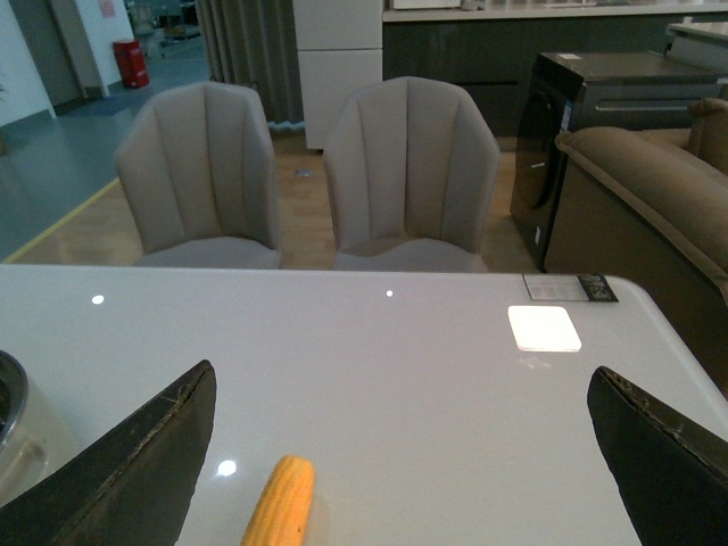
Prompt: Along the hand's own axes, what displacement gets it to the corn at pixel [281, 502]? Report lengths in m. No need to be exact. Answer in JSON. Count right and down and forward as positive.
Response: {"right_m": -0.08, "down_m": 0.28, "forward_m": 0.16}

